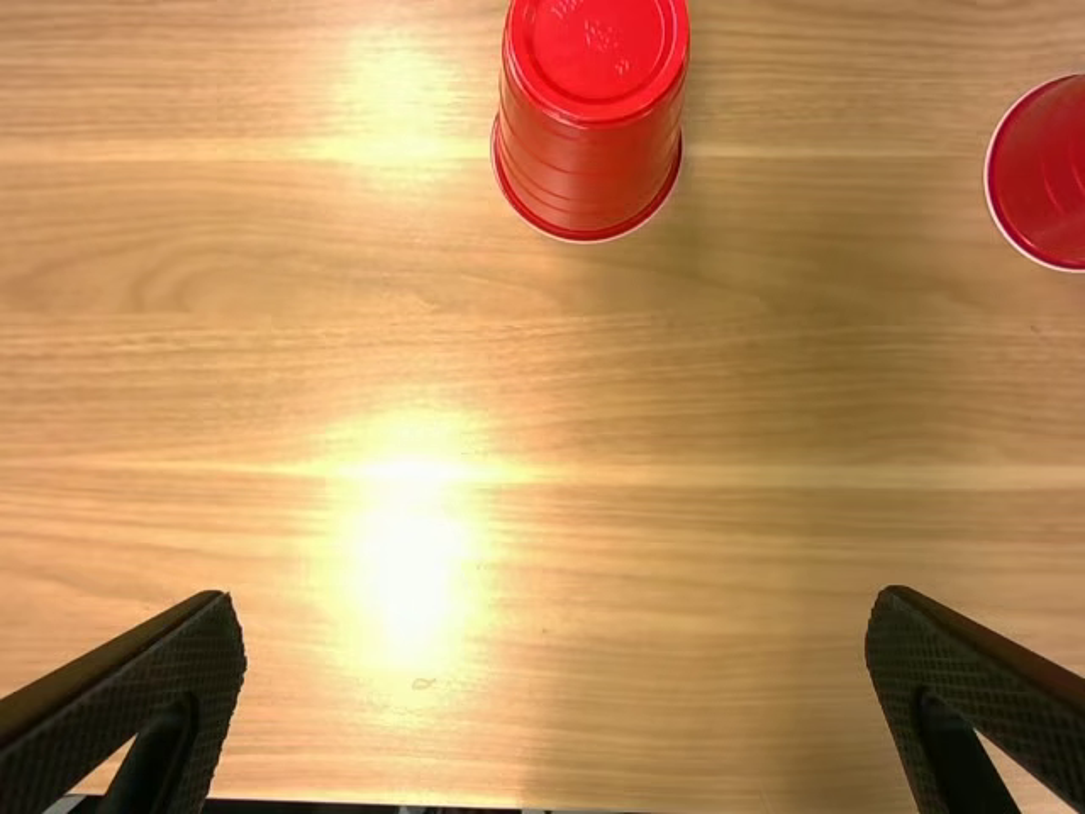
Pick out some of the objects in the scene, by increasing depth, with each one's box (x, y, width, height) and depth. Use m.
1. red plastic cup: [492, 0, 198, 243]; 0.235 m
2. red plastic cup: [985, 76, 100, 197]; 0.302 m

